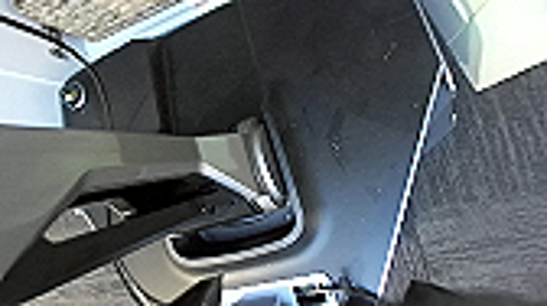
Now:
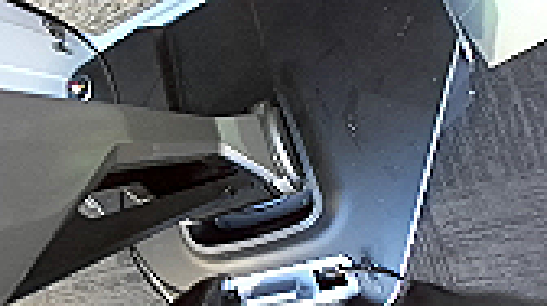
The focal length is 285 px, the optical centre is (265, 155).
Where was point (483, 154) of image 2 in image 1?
[469, 175]
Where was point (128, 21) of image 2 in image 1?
[124, 30]
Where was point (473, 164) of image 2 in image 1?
[460, 184]
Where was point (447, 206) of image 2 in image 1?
[434, 226]
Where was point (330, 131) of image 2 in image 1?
[315, 150]
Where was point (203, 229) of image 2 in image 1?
[186, 242]
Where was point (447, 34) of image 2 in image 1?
[430, 62]
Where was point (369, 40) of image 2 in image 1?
[355, 63]
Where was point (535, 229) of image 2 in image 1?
[518, 252]
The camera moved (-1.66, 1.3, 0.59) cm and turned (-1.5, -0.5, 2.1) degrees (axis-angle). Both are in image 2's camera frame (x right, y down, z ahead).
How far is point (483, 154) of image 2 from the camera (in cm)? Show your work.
Same point in image 1: (469, 175)
Lens distortion: small
Corrected for the turn = (469, 175) rotated by (1.5, 0.5, -2.1) degrees = (473, 160)
Shift in x = 473 − 483 = -10 px
Pixels from centre = 473 − 265 = 208 px
Depth = (focal length × move right − pixels from centre × move ahead) / shift = (285 × (-1.66) − 208 × 0.59) / (-10) = (-473.1 − 122.72) / (-10) = -595.82 / (-10) = 59.6 cm
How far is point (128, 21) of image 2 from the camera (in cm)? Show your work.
Same point in image 1: (124, 30)
Lens distortion: small
Corrected for the turn = (124, 30) rotated by (1.5, 0.5, -2.1) degrees = (121, 27)
Shift in x = 121 − 128 = -7 px, too small to triangulate
Estimated depth ≈ 72.4 cm
